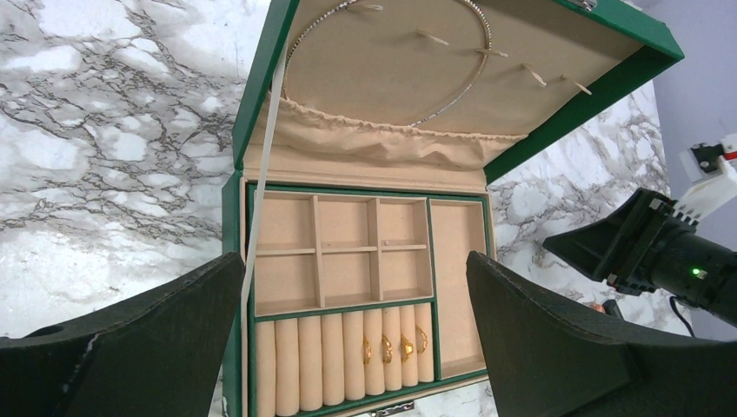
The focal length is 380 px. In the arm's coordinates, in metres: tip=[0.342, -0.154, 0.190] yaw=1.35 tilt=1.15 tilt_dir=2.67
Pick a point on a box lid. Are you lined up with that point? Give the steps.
Box lid: pixel (402, 73)
Spot straight below the gripper: (270, 275)
Error right in the picture ≈ 0.044 m
Error up in the picture ≈ 0.111 m
Picture right, in the arm's axes = (cos(yaw), sin(yaw)) = (cos(1.35), sin(1.35)) = (0.219, 0.976)
Picture up, in the arm's axes = (-sin(yaw), cos(yaw)) = (-0.976, 0.219)
Move = error right × picture right + error up × picture up = 0.044 × (0.219, 0.976) + 0.111 × (-0.976, 0.219) = (-0.099, 0.067) m
Target = tip + move = (0.342, -0.154) + (-0.099, 0.067) = (0.243, -0.087) m
Distance to move = √((-0.099)² + 0.067²) = 0.120 m
Lined up (within 0.02 m)? 0.120 ≥ 0.02, so no
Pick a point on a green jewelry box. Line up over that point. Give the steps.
Green jewelry box: pixel (434, 89)
Spot straight below the gripper: (270, 275)
Error right in the picture ≈ 0.071 m
Error up in the picture ≈ 0.112 m
Picture right, in the arm's axes = (cos(yaw), sin(yaw)) = (cos(1.35), sin(1.35)) = (0.219, 0.976)
Picture up, in the arm's axes = (-sin(yaw), cos(yaw)) = (-0.976, 0.219)
Move = error right × picture right + error up × picture up = 0.071 × (0.219, 0.976) + 0.112 × (-0.976, 0.219) = (-0.094, 0.094) m
Target = tip + move = (0.342, -0.154) + (-0.094, 0.094) = (0.248, -0.060) m
Distance to move = √((-0.094)² + 0.094²) = 0.133 m
Lined up already (within 0.02 m)? 0.133 ≥ 0.02, so no
